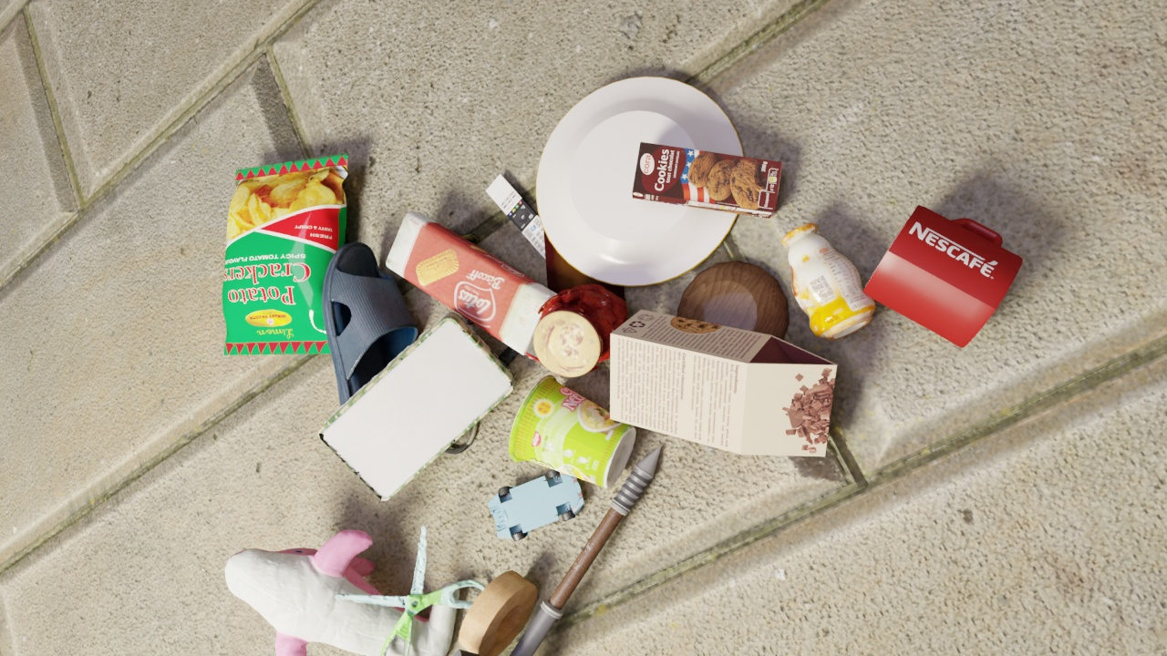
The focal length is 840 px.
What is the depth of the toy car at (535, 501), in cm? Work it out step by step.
Edge pixels: (493, 519), (582, 488)
True size across the line of sight ≈ 10.3 cm
Size in pixels = sqrt((582 - 493)^2 + (519 - 488)^2) = 94 px
Distance = focal length * true size / size in pixels = 840 * 10.3 / 94 = 92.0 cm
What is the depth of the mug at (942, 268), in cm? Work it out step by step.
Edge pixels: (892, 242), (1000, 302)
True size across the line of sight ≈ 10.8 cm
Size in pixels = sqrt((1000 - 892)^2 + (302 - 242)^2) = 124 px
Distance = focal length * true size / size in pixels = 840 * 10.8 / 124 = 73.2 cm
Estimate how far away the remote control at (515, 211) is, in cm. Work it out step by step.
Edge pixels: (486, 188), (545, 257)
True size across the line of sight ≈ 10.5 cm
Size in pixels = sqrt((545 - 486)^2 + (257 - 188)^2) = 91 px
Distance = focal length * true size / size in pixels = 840 * 10.5 / 91 = 96.9 cm
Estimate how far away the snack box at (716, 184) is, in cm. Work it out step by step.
Edge pixels: (635, 169), (779, 190)
True size across the line of sight ≈ 14.6 cm
Size in pixels = sqrt((779 - 635)^2 + (190 - 169)^2) = 146 px
Distance = focal length * true size / size in pixels = 840 * 14.6 / 146 = 84.0 cm
